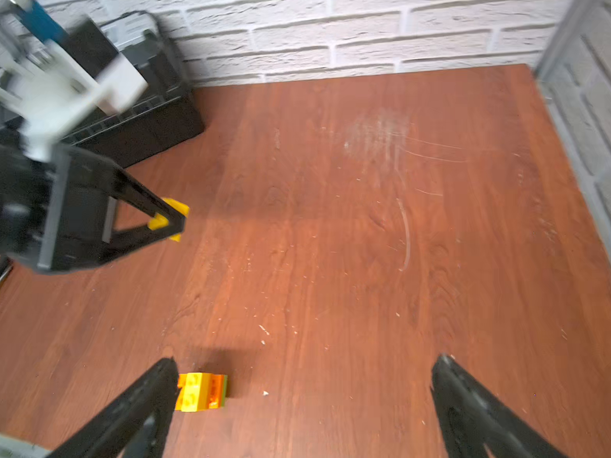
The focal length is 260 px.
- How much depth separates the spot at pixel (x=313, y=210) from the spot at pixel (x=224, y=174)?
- About 0.067 meters further away.
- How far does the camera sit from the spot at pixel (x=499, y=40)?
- I'd say 0.494 meters.
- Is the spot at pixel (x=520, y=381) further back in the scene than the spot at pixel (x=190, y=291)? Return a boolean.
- false
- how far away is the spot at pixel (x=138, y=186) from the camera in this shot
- Estimated at 0.177 meters.
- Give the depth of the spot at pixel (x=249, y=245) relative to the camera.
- The spot at pixel (x=249, y=245) sits about 0.422 meters away.
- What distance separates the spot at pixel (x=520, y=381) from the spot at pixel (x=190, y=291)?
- It comes to 0.435 meters.
